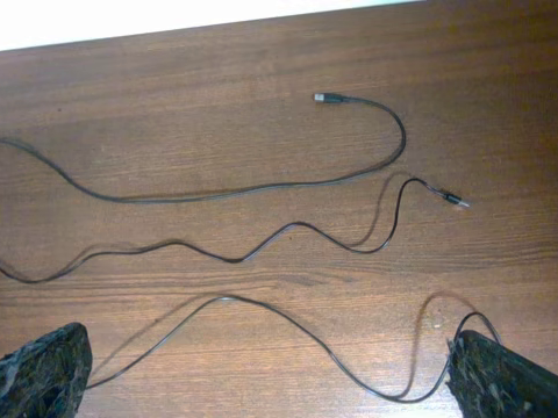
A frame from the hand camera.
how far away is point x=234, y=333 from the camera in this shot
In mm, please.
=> Point x=234, y=333 sits about 469 mm away.
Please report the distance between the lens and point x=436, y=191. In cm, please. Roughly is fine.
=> About 50 cm from the camera.
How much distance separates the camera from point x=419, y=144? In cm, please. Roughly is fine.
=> Depth: 53 cm.
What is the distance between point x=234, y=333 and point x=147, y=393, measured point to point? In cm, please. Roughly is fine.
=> Just about 13 cm.
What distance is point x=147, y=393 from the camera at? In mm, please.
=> I'd estimate 456 mm.
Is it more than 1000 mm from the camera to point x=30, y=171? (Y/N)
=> N
